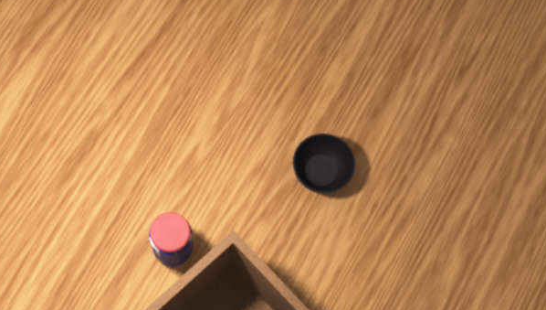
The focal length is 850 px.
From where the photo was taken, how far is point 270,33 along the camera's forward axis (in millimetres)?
1580

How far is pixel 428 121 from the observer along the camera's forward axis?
1.55 m

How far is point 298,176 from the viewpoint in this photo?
1.45 metres

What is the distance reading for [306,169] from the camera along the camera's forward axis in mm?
1497

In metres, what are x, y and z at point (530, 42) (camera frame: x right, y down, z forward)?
(0.478, -0.208, 1.610)

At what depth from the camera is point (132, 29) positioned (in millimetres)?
1564

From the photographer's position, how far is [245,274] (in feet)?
4.58

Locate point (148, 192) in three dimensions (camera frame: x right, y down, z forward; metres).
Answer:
(-0.216, 0.065, 1.468)

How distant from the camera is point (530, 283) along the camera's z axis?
4.806ft

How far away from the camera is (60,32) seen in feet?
5.09

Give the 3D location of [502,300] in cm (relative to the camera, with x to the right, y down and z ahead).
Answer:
(38.6, 24.5, 145.3)

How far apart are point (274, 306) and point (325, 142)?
0.30m

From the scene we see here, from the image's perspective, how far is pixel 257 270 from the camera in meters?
1.28
